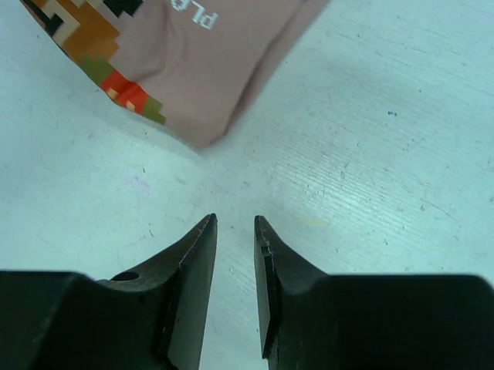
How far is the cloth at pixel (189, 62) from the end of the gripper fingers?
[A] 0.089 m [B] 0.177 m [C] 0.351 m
[B] 0.177 m
